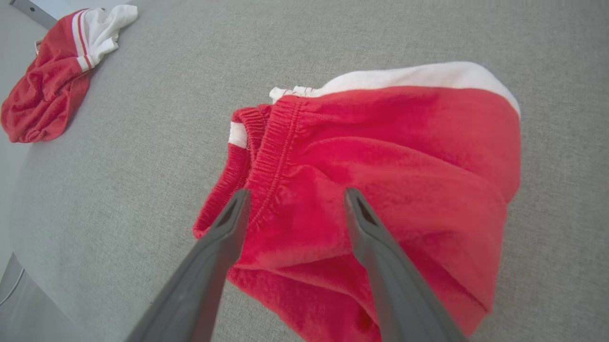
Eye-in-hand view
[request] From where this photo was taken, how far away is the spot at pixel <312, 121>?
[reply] approx. 147 millimeters
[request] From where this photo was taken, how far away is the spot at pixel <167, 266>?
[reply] approx. 202 millimeters
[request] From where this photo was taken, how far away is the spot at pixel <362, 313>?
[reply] approx. 131 millimeters
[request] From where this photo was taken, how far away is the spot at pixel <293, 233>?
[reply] approx. 134 millimeters
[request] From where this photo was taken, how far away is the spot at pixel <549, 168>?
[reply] approx. 133 millimeters
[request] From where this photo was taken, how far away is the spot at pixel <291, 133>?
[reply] approx. 148 millimeters
